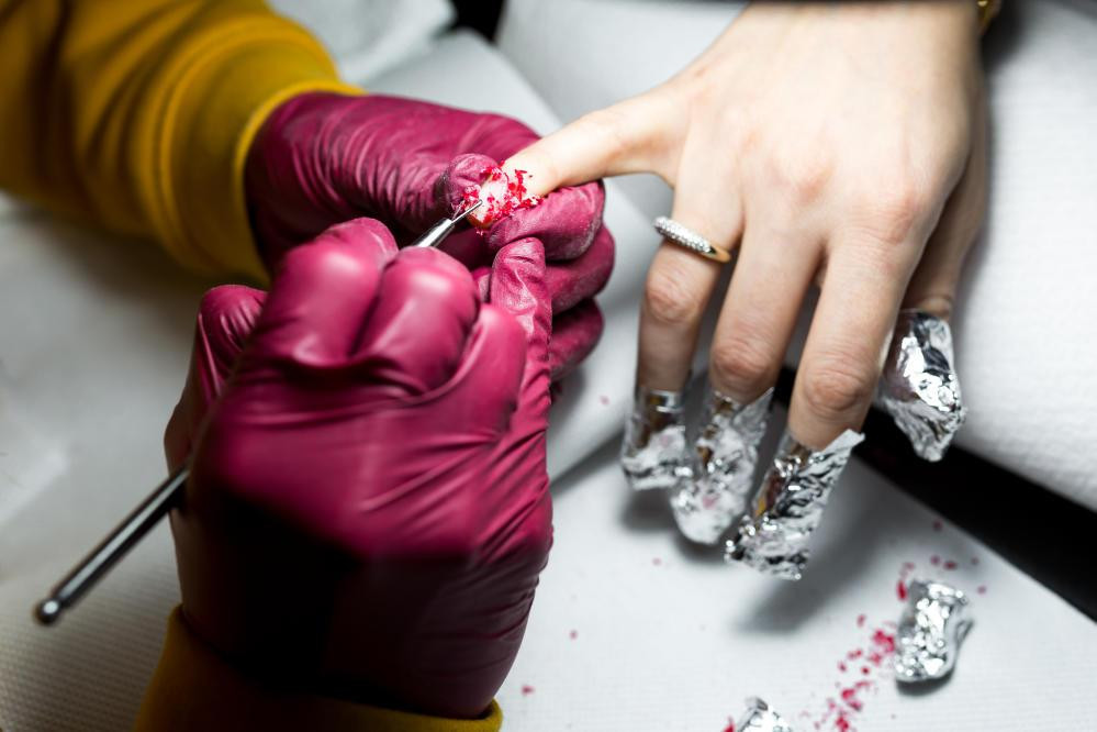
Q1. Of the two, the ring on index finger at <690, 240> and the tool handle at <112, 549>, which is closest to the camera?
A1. The tool handle.

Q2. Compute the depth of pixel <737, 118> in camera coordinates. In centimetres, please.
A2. About 31.7 centimeters.

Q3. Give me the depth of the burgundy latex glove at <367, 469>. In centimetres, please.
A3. About 22.8 centimeters.

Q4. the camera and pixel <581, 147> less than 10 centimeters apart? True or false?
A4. False.

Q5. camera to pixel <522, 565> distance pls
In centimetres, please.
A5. About 25.2 centimeters.

